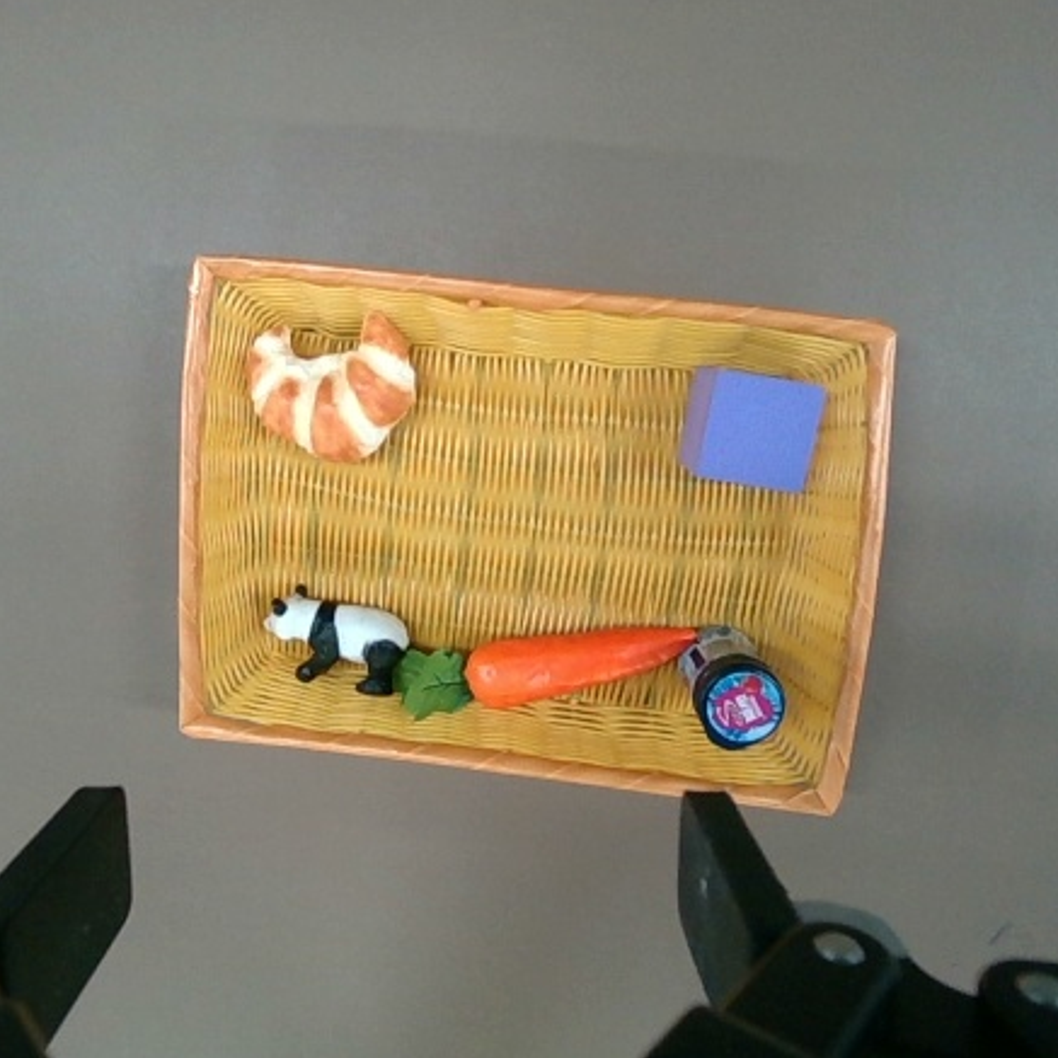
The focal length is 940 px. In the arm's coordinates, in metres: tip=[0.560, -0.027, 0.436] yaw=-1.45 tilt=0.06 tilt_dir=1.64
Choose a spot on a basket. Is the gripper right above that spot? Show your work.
Basket: at (529, 504)
Going straight down, the gripper lands at: (491, 532)
Error right in the image ≈ 0.023 m
Error up in the image ≈ 0.017 m
Image right, in the arm's axes = (cos(yaw), sin(yaw)) = (cos(-1.45), sin(-1.45)) = (0.121, -0.993)
Image up, in the arm's axes = (-sin(yaw), cos(yaw)) = (0.993, 0.121)
Move = error right × image right + error up × image up = 0.023 × (0.121, -0.993) + 0.017 × (0.993, 0.121) = (0.020, -0.021) m
Goal = tip + move = (0.560, -0.027) + (0.020, -0.021) = (0.580, -0.048) m
Length of the move = √(0.020² + (-0.021)²) = 0.029 m
Lined up (within 0.02 m)? 0.029 ≥ 0.02, so no
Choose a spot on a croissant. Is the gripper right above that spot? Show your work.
Croissant: at (340, 403)
Going straight down, the gripper lands at: (491, 532)
Error right in the image ≈ -0.085 m
Error up in the image ≈ 0.083 m
Image right, in the arm's axes = (cos(yaw), sin(yaw)) = (cos(-1.45), sin(-1.45)) = (0.121, -0.993)
Image up, in the arm's axes = (-sin(yaw), cos(yaw)) = (0.993, 0.121)
Move = error right × image right + error up × image up = -0.085 × (0.121, -0.993) + 0.083 × (0.993, 0.121) = (0.072, 0.094) m
Goal = tip + move = (0.560, -0.027) + (0.072, 0.094) = (0.632, 0.067) m
Length of the move = √(0.072² + 0.094²) = 0.118 m
Lined up (within 0.02 m)? 0.118 ≥ 0.02, so no
